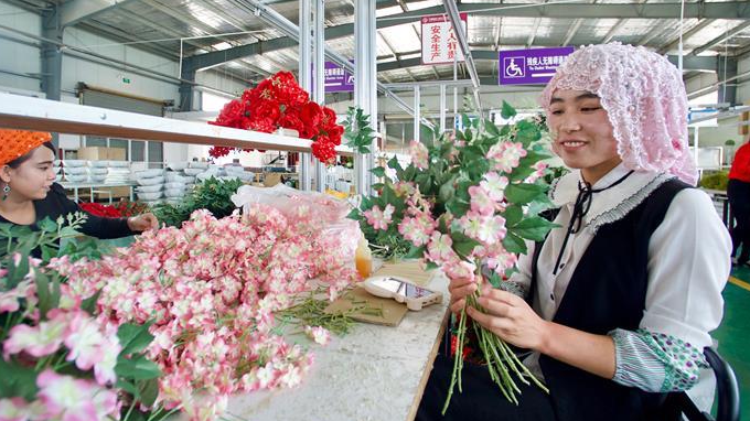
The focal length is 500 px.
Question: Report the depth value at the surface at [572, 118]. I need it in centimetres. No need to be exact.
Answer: 104 centimetres

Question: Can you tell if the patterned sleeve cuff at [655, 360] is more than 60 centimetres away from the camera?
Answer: Yes

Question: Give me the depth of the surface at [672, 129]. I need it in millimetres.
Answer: 984 millimetres

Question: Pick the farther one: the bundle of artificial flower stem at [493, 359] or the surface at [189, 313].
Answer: The bundle of artificial flower stem at [493, 359]

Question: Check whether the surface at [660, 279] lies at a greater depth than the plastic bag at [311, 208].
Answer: No

